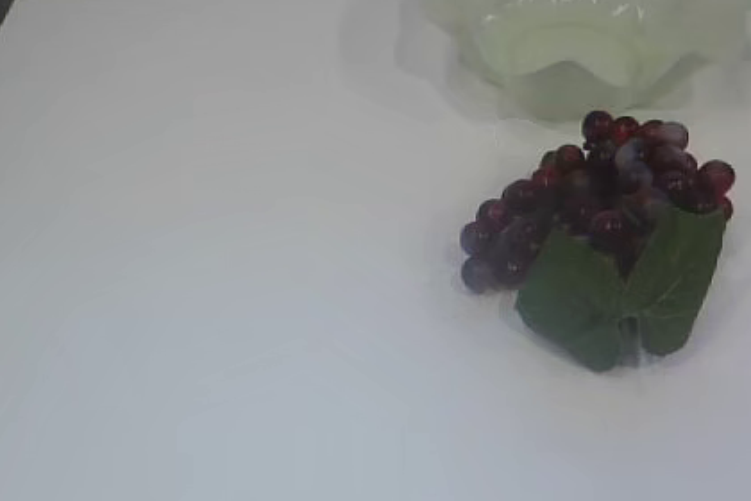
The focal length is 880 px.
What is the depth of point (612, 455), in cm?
41.6
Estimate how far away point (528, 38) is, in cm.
62.9
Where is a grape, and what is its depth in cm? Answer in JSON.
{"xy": [601, 197], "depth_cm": 47.6}
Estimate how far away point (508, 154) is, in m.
0.55
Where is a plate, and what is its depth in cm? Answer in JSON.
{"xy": [587, 29], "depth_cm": 63.7}
